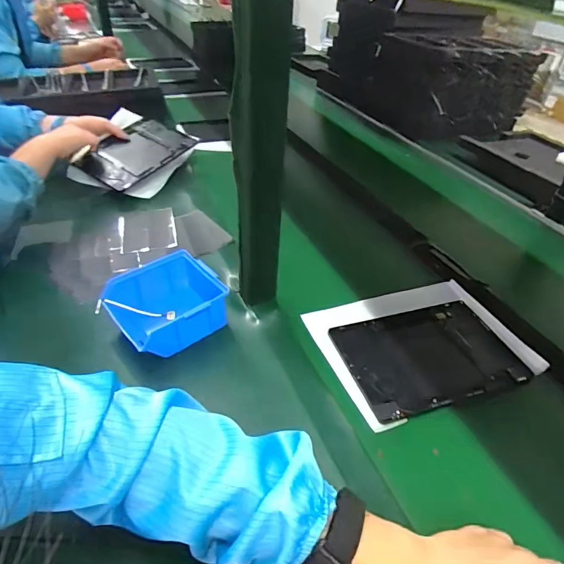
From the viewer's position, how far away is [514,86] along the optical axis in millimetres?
1183

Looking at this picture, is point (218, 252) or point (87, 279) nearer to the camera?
point (87, 279)

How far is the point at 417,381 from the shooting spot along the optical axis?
0.52 m

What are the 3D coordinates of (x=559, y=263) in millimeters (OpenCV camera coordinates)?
(571, -39, 833)

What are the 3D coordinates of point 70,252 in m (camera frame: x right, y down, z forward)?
(-0.358, -0.050, 0.684)

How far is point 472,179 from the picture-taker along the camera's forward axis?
0.98m

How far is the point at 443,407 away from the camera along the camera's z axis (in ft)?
1.61

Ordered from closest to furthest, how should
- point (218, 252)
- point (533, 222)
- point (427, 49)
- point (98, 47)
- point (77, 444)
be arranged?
point (77, 444), point (218, 252), point (533, 222), point (427, 49), point (98, 47)

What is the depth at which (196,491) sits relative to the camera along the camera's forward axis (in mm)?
282

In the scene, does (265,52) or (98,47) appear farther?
(98,47)

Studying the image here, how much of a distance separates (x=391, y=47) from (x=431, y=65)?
0.17 m

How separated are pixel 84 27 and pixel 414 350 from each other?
2.28 metres

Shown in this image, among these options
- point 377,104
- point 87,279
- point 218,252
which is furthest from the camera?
point 377,104

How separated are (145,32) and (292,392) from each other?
2384 millimetres

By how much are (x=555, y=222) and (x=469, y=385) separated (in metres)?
0.50

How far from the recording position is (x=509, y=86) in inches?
46.43

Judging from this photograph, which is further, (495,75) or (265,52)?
(495,75)

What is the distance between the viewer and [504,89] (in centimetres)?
118.8

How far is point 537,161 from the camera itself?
102.2cm

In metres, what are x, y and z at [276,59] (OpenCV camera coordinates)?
(-0.008, -0.314, 0.571)

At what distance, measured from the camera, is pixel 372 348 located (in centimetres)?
55.8

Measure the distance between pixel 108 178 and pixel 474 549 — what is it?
80.4cm

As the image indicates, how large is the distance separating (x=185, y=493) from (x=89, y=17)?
93.20 inches
